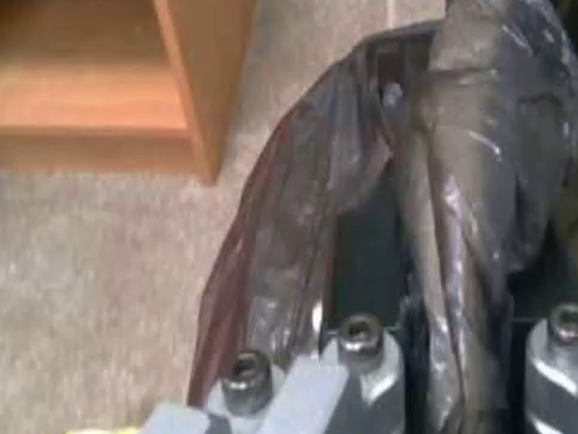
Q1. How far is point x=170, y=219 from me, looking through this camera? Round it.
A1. Roughly 68 cm from the viewpoint.

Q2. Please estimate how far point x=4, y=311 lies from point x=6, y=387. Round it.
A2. It's about 7 cm.

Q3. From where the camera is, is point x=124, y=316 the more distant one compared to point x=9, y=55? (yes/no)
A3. no

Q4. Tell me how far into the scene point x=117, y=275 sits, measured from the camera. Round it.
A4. Somewhere near 65 cm.

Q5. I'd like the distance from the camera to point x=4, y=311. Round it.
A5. Estimated at 65 cm.

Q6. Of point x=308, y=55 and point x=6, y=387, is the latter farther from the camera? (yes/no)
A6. no

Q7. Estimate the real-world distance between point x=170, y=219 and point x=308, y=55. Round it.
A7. I get 24 cm.

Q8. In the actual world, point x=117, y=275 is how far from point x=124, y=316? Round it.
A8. It's about 4 cm.

